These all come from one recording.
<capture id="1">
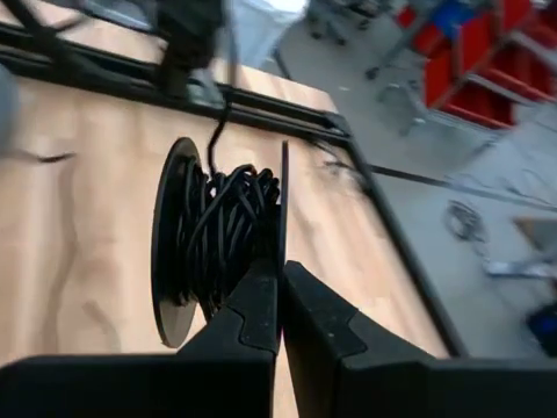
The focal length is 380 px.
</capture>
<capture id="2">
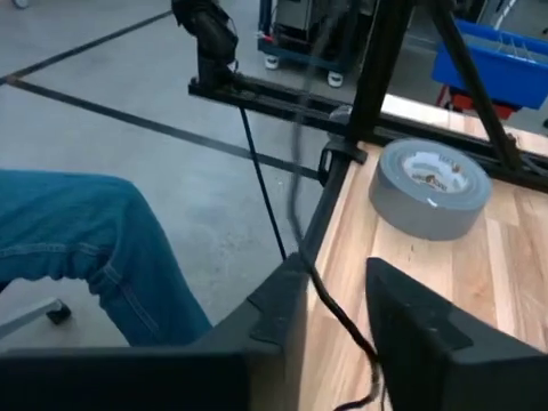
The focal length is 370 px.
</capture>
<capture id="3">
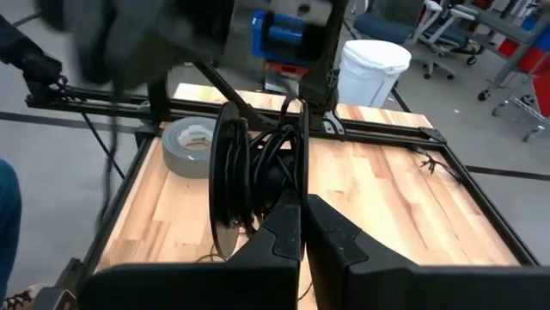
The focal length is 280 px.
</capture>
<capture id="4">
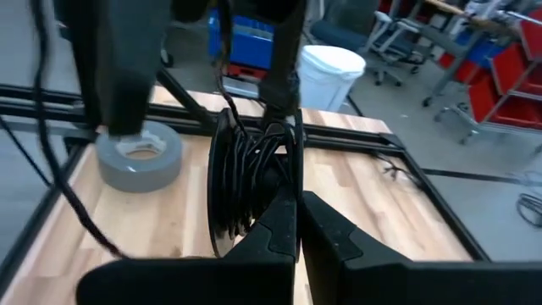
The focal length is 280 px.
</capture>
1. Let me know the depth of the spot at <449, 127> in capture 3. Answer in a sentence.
It's roughly 246 cm from the lens.
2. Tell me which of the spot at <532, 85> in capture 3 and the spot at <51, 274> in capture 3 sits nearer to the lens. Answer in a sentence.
The spot at <51, 274> in capture 3 is nearer the lens.
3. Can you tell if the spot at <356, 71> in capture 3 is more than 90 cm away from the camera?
yes
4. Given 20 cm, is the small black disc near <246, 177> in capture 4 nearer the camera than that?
yes
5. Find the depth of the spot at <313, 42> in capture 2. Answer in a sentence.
The spot at <313, 42> in capture 2 sits about 245 cm away.
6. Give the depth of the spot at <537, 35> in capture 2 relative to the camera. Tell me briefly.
Approximately 366 cm.
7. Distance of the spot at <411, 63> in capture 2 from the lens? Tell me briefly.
Estimated at 278 cm.
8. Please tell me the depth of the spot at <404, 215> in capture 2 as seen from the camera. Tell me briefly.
Depth: 40 cm.
